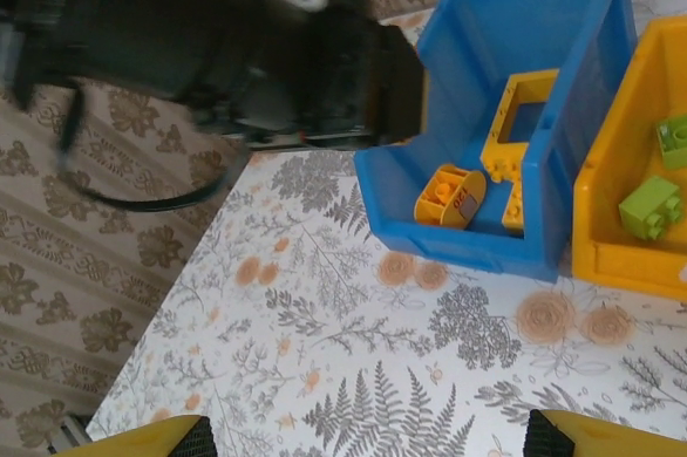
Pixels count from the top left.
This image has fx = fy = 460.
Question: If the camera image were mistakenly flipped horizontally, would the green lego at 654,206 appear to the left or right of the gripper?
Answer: left

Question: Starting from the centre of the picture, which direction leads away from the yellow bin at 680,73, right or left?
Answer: left

